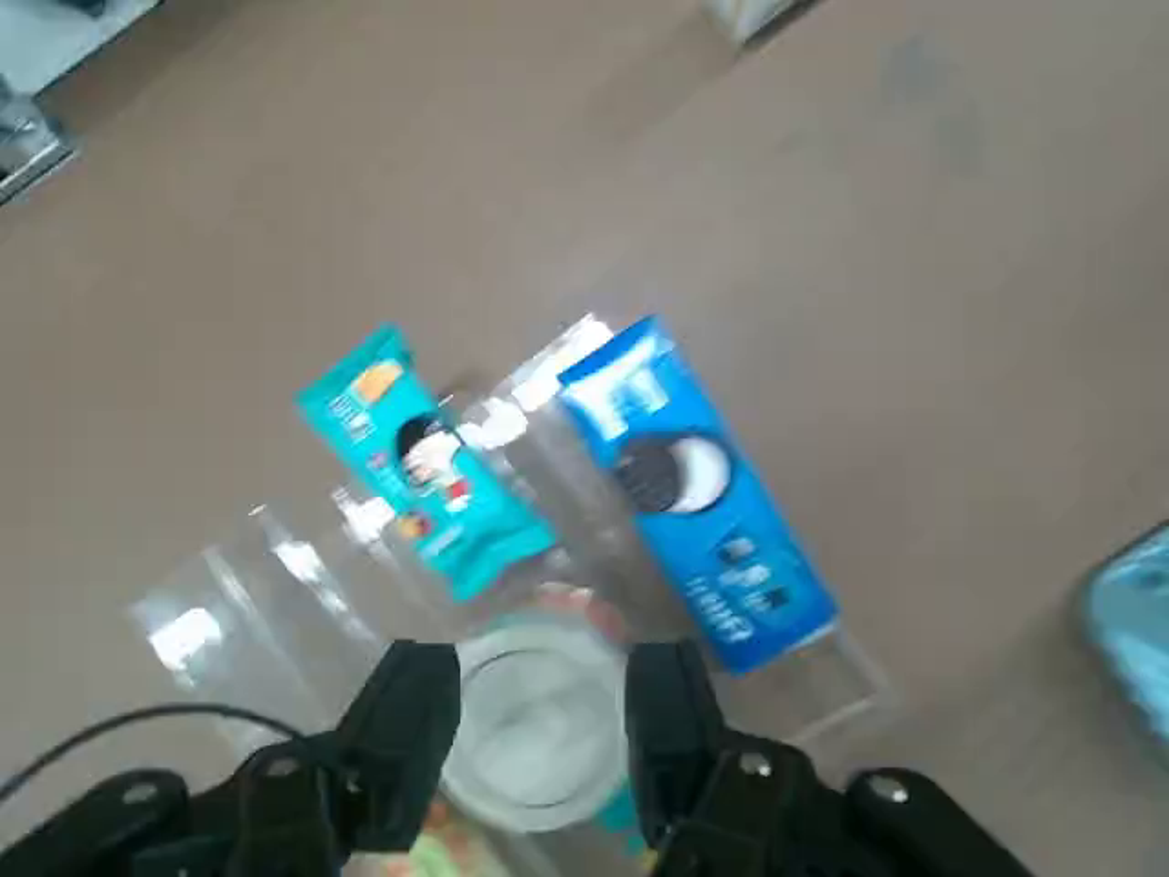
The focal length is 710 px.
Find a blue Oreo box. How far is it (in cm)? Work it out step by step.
Pixel: (651, 428)
Edge pixels: (602, 348), (788, 649)
Size in the image = √((788 - 602)² + (649 - 348)²) = 354 px
Real size ≈ 17.3 cm
Depth = focal length × real size / size in the image = 710 × 17.3 / 354 = 34.7 cm
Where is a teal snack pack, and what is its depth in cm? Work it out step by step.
Pixel: (371, 410)
Edge pixels: (341, 362), (501, 568)
Size in the image = √((501 - 341)² + (568 - 362)²) = 261 px
Real size ≈ 11.7 cm
Depth = focal length × real size / size in the image = 710 × 11.7 / 261 = 31.8 cm
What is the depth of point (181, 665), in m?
0.446
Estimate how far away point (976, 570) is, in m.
0.422
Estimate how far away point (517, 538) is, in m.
0.322
